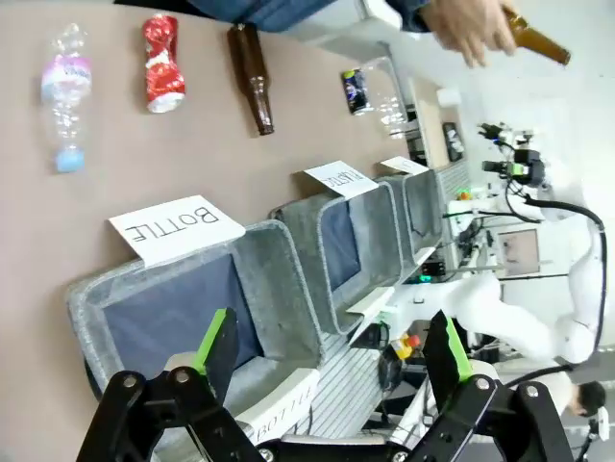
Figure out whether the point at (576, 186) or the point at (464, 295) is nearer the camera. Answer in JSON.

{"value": "point at (576, 186)"}

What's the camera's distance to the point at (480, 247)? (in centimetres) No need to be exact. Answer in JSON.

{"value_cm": 243}

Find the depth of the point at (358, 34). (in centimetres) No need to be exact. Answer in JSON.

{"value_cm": 270}

